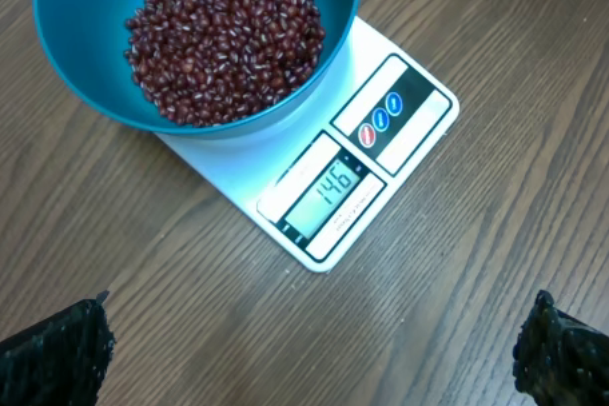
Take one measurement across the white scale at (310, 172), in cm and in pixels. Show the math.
True span ≈ 15.0 cm
Edges: (240, 208), (388, 40)
Span in the image = √((388 - 240)² + (208 - 40)²) = 224 px
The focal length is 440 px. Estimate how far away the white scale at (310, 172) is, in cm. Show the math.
Depth = focal length × true span / span in the image = 440 × 15.0 / 224 = 29.5 cm
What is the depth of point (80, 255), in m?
0.290
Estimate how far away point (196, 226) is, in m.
0.293
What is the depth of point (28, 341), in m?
0.072
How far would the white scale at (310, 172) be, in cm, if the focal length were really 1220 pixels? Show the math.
Depth = focal length × true span / span in the image = 1220 × 15.0 / 224 = 81.7 cm
